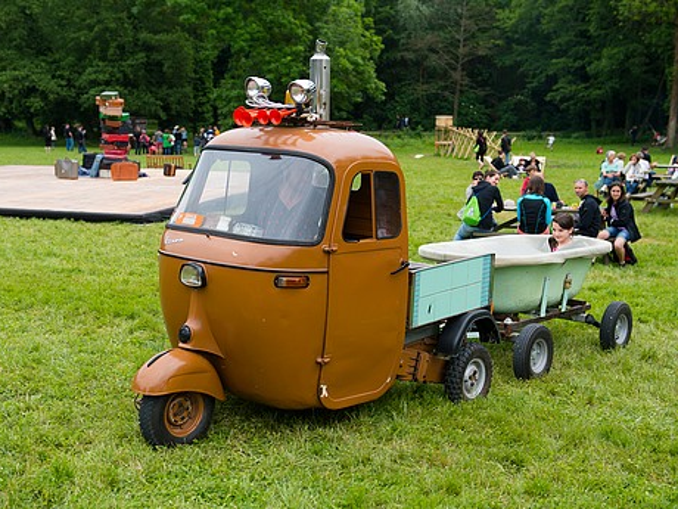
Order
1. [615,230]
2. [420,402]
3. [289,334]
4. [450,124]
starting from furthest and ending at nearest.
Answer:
1. [450,124]
2. [615,230]
3. [420,402]
4. [289,334]

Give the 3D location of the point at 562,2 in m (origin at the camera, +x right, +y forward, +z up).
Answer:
(16.89, 61.44, 19.08)

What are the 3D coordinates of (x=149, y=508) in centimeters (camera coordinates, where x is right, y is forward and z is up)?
(-109, 463, -146)

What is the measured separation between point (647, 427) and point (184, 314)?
11.8 feet

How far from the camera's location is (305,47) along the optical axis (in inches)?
1866

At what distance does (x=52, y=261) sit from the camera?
442 inches

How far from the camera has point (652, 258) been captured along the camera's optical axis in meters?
13.2

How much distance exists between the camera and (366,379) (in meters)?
5.88

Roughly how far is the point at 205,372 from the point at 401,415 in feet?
5.31

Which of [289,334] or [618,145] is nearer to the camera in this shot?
[289,334]

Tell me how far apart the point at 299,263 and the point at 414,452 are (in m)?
1.53

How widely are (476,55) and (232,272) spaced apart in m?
66.4

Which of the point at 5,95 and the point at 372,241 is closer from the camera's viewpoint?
the point at 372,241

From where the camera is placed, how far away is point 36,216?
50.5 ft

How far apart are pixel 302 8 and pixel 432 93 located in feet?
77.4

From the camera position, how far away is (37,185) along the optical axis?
67.7 ft

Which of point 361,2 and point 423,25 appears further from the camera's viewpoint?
point 423,25

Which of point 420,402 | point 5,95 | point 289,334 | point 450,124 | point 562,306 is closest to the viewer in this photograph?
point 289,334

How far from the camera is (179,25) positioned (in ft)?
170

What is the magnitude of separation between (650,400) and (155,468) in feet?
13.7

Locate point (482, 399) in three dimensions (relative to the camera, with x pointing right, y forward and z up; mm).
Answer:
(1180, 6658, -1187)

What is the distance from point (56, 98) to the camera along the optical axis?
4853 cm

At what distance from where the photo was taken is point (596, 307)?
998cm
